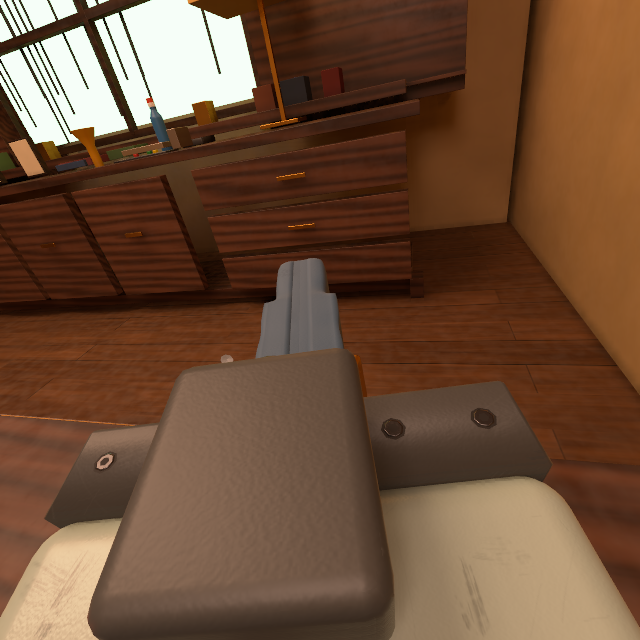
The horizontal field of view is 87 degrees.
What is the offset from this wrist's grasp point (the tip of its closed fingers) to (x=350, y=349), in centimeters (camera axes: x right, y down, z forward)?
(12.7, 13.3, 116.9)

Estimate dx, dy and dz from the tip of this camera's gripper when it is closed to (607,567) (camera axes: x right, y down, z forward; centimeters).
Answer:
(22.1, 20.1, 9.3)

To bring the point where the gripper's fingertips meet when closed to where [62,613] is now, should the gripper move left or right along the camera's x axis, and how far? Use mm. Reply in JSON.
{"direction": "left", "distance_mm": 32}

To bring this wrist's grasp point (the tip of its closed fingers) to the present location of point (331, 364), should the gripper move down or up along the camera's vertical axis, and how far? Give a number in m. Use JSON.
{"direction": "down", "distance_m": 0.023}

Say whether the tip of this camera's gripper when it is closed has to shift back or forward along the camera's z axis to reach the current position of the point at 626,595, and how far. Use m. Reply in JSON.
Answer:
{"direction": "forward", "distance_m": 0.078}

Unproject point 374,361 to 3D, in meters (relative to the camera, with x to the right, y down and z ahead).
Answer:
(0.201, 0.153, 1.238)

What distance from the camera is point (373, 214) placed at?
4.405 feet

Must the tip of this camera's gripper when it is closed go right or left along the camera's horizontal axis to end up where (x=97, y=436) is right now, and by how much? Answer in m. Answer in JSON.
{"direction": "left", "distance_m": 0.044}

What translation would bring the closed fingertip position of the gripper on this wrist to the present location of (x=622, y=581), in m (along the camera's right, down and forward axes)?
(0.225, 0.205, 0.085)

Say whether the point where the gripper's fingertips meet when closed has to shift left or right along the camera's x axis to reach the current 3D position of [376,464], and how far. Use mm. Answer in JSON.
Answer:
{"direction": "right", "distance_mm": 17}

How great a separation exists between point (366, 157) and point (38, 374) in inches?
70.10

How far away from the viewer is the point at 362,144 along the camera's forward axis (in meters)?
1.22

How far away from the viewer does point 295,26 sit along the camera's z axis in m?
1.52

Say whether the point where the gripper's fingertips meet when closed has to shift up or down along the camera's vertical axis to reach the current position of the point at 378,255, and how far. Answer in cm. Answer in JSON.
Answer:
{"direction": "up", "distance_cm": 25.9}

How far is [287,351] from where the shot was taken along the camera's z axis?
103mm

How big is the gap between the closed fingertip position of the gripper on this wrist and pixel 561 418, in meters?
1.03

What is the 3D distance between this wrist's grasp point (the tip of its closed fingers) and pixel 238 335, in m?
1.47

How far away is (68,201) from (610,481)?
215.6cm

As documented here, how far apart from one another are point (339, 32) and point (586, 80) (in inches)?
39.60

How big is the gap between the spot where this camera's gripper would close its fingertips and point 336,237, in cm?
131.9
